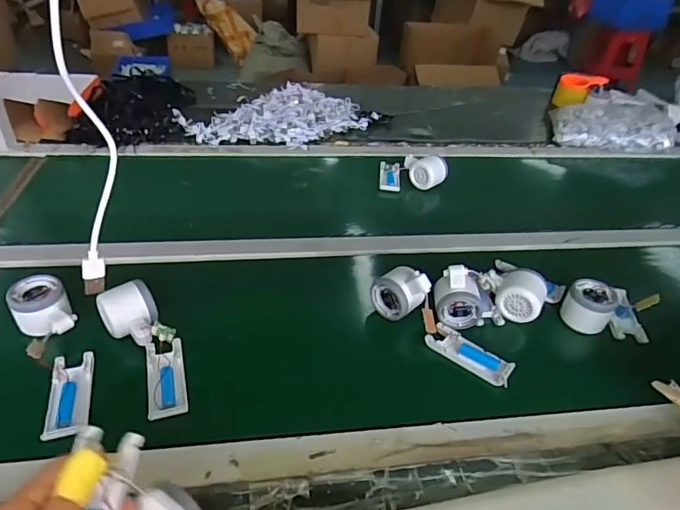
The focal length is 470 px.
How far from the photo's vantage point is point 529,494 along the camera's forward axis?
0.454m

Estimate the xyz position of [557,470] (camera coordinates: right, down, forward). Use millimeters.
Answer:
(214, 212, 466)

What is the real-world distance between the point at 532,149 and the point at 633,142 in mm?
234

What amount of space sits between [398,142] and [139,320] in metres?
0.727

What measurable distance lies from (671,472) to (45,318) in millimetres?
695

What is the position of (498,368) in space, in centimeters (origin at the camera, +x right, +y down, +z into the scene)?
(18.9, 13.5, 56.2)

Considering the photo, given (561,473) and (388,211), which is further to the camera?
(388,211)

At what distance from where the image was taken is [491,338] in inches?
25.34

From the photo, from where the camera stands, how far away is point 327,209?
0.900 meters

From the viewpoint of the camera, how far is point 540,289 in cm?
63.0

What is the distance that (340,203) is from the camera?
90.2 centimetres

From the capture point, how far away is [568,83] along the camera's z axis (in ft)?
4.216

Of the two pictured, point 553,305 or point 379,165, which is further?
point 379,165

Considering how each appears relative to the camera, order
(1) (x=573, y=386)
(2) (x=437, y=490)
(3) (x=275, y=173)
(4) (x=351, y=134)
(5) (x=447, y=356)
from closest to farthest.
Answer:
(2) (x=437, y=490)
(5) (x=447, y=356)
(1) (x=573, y=386)
(3) (x=275, y=173)
(4) (x=351, y=134)

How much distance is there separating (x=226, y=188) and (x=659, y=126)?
3.192 ft

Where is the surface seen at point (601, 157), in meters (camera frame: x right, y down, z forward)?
(0.632, -0.235, 1.146)

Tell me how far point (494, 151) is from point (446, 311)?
60.3 centimetres

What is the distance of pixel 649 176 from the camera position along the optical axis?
1160 millimetres

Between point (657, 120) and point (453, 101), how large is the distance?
492 mm

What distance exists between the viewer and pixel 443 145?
1.075 metres

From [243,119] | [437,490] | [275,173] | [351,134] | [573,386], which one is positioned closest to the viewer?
[437,490]

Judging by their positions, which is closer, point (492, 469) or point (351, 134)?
point (492, 469)

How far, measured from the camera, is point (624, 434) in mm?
504
